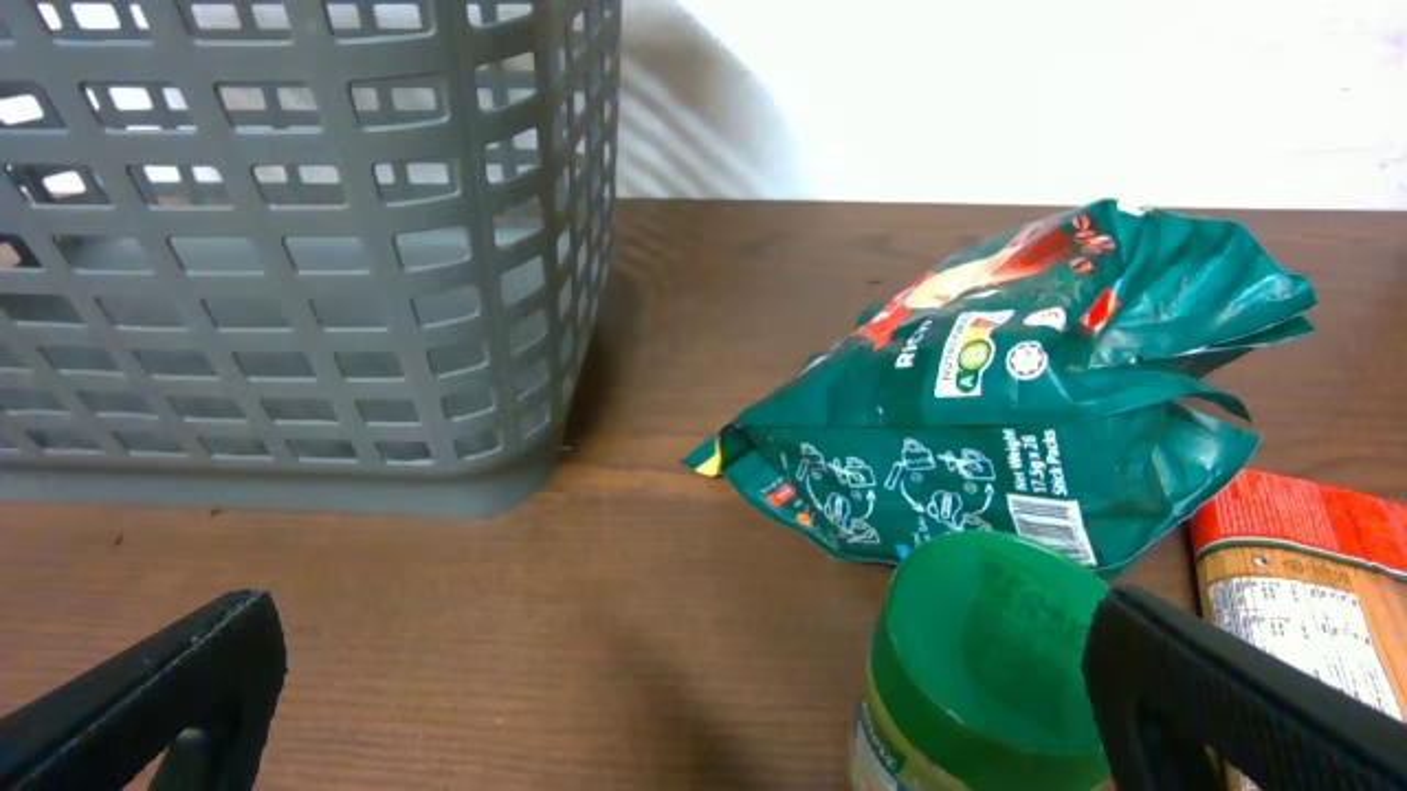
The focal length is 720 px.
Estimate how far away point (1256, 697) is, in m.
0.067
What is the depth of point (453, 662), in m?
0.266
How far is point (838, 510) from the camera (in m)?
0.290
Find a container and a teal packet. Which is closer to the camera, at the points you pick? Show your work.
Container: at (975, 721), depth ~ 16.8 cm
Teal packet: at (994, 414), depth ~ 23.2 cm
Comparison: 16.8 < 23.2
Closer to the camera: container
